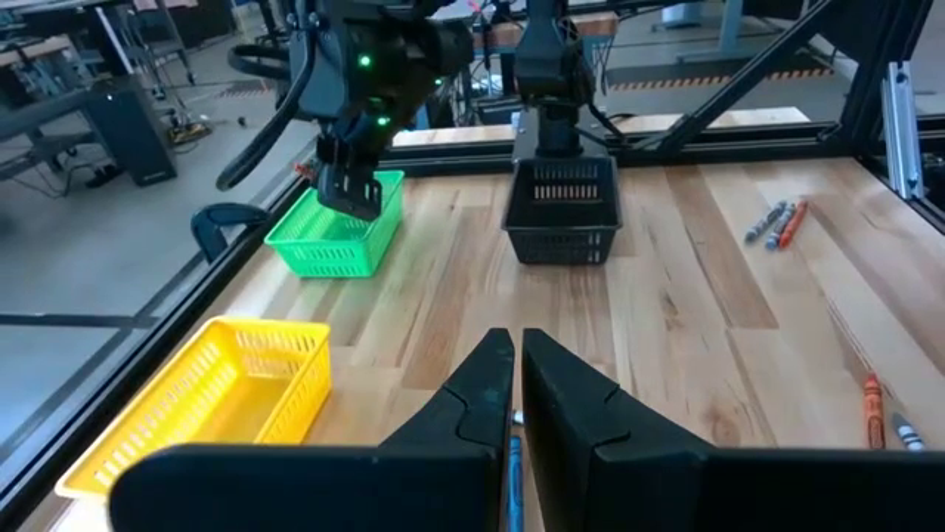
Query: Suppose a hand presses on the camera-view left side of the grey crayon seen at (910, 438) and shoves it sideways; will the grey crayon seen at (910, 438) go toward the gripper or away from the gripper?
Result: away from the gripper
Query: If someone crossed the orange crayon seen at (871, 386) over to the gripper's opposite side, would it move left or right as seen by the camera?
Result: left
Query: If a wipe transition reveals the image starting from the left edge, is the gripper revealed before or after the orange crayon seen at (871, 386)?
Result: before
Query: From the camera's view, to which side is the gripper displaced from the grey crayon seen at (910, 438), right or left?
Result: left
